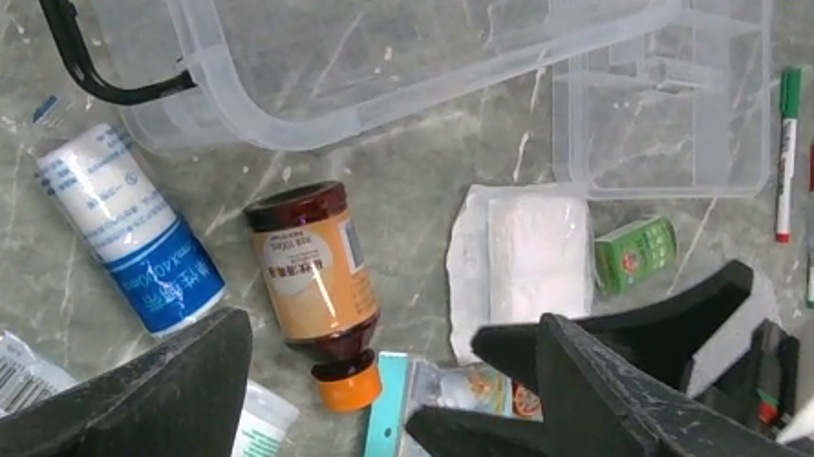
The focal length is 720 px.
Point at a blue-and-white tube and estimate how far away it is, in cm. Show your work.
Position in the image: (169, 276)
Edge pixels: (97, 253), (167, 204)
Size in the image = √((167 − 97)² + (253 − 204)²) = 85 px
True size ≈ 3.1 cm
Depth = focal length × true size / size in the image = 720 × 3.1 / 85 = 26.3 cm
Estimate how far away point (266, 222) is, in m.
0.29
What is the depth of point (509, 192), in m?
0.41
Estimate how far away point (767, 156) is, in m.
0.55
